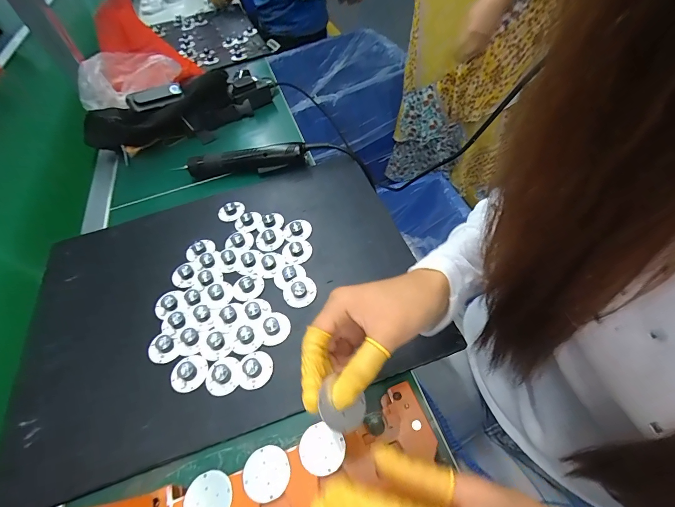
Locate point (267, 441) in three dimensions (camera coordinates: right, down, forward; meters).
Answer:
(-0.067, 0.180, 0.328)

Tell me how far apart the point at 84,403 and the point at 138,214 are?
31.9cm

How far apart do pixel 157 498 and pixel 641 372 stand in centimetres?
38.2

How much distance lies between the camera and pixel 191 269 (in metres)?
0.455

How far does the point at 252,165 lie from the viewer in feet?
1.871

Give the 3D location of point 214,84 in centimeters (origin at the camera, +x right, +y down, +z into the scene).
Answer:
(-25.4, -34.7, 70.4)

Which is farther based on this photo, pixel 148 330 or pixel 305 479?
pixel 148 330

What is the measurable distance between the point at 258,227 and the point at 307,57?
39.34 inches

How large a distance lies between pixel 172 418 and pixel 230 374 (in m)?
0.069

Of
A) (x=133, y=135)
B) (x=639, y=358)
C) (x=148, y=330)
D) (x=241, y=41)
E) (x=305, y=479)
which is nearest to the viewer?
(x=639, y=358)

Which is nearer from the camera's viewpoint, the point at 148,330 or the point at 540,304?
the point at 540,304

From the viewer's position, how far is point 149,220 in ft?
1.713

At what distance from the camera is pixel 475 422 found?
46.9 centimetres

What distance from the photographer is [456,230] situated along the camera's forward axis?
35.2cm

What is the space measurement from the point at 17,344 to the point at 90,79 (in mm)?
800

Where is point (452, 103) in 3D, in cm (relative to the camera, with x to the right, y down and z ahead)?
(30.3, -39.4, 90.1)

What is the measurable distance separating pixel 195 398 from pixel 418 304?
258mm

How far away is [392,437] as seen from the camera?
29.4 centimetres

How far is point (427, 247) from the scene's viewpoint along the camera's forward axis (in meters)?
1.159

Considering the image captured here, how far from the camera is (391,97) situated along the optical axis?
3.510 ft

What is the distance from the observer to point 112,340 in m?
0.414

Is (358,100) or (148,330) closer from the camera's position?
(148,330)

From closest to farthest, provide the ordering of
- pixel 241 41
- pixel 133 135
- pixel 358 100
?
1. pixel 133 135
2. pixel 241 41
3. pixel 358 100
